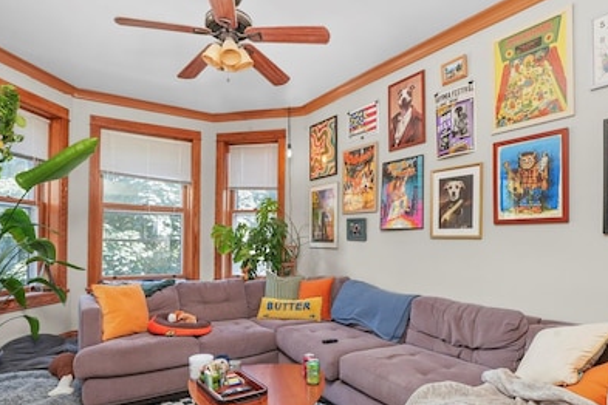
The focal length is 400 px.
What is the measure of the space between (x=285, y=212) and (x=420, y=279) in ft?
6.68

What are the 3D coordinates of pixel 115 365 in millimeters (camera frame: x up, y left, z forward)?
(-1097, 1257, 2603)

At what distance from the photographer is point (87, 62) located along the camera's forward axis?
147 inches

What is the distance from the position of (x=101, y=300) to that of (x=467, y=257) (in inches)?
108

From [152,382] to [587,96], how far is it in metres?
3.29

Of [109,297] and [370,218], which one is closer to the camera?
[109,297]

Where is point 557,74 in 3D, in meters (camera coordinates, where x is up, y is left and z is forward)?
(0.75, -1.52, 2.50)

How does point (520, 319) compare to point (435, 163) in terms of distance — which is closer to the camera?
point (520, 319)

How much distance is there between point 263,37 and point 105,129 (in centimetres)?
275

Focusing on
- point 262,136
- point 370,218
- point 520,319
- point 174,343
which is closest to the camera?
point 520,319

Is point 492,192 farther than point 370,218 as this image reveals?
No

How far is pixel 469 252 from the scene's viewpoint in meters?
2.91

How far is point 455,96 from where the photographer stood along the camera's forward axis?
3.09m

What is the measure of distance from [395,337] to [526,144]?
161cm

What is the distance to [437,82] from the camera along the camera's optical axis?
325cm

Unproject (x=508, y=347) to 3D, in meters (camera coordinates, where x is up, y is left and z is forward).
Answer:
(-0.87, -1.22, 2.33)

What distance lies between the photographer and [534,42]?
8.62 ft

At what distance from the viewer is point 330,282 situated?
384 centimetres

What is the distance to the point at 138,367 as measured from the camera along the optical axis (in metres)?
2.68

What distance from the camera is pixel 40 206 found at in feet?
13.2

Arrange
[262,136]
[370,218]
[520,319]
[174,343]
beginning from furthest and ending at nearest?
[262,136], [370,218], [174,343], [520,319]

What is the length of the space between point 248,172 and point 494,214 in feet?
10.1

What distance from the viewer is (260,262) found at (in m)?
4.22
